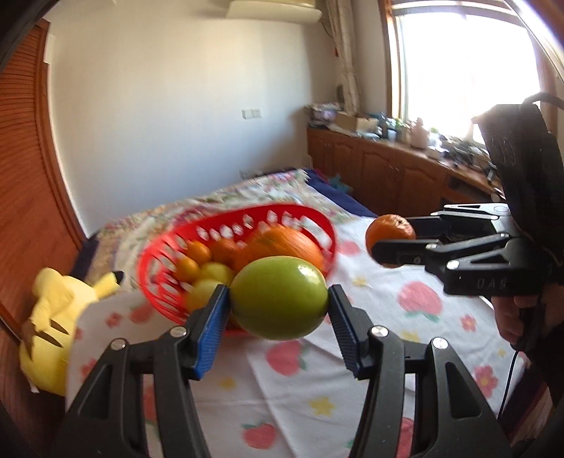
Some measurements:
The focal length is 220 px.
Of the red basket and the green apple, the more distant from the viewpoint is the red basket.
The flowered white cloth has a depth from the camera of 25.9 centimeters.
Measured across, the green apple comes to 5.2 centimeters.
